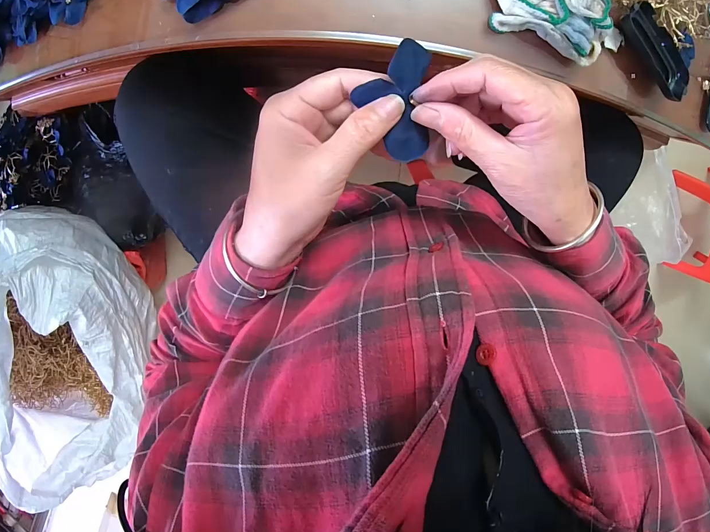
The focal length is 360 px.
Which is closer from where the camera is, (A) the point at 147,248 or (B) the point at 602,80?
(B) the point at 602,80

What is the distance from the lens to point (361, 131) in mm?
182

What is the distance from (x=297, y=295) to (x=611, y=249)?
22.9 centimetres

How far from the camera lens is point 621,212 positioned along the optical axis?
23.72 inches

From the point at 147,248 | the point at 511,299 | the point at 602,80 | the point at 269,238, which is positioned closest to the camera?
the point at 511,299

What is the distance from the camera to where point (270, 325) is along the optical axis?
0.226 m

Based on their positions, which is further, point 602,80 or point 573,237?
point 602,80

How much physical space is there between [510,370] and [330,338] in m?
0.092

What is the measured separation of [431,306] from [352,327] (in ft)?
0.134

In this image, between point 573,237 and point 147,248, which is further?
point 147,248

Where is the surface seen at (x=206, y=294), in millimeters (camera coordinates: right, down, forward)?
(-109, 21, 243)

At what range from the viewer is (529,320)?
6.67 inches

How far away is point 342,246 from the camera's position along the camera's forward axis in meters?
0.283

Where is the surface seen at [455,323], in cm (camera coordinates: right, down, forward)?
(4.8, 2.8, 16.4)

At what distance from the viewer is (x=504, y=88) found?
15.0cm

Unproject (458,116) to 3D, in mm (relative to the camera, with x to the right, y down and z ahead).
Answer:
(55, -82, 177)

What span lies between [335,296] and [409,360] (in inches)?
2.74

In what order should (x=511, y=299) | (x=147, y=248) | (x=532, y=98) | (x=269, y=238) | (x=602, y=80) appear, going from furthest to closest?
(x=147, y=248) > (x=602, y=80) > (x=269, y=238) > (x=511, y=299) > (x=532, y=98)

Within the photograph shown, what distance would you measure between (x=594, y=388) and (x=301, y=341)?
15.6cm

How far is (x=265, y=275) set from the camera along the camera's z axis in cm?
22.5

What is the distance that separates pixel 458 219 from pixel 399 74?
143 millimetres

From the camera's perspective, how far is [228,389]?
0.183 meters

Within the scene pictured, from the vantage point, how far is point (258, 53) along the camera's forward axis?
0.348m
